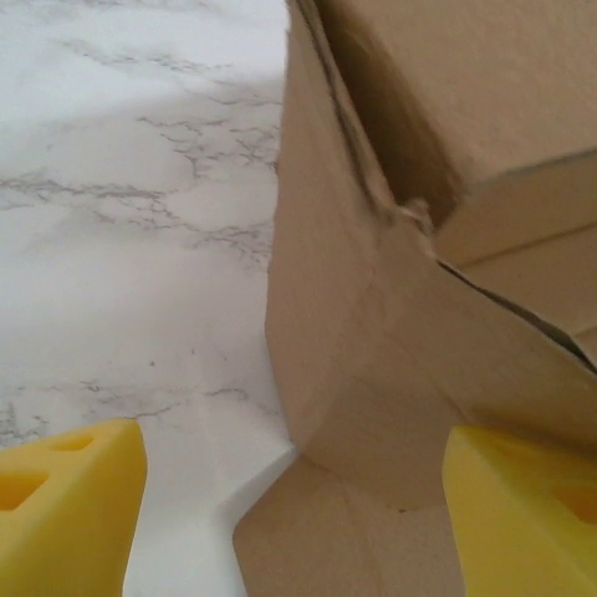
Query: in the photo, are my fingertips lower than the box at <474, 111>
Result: Yes.
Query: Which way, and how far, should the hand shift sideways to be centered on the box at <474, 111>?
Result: Estimate: 2.5 centimeters to the right.
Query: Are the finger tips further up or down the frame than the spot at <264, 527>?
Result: In the frame, the finger tips appear further up.
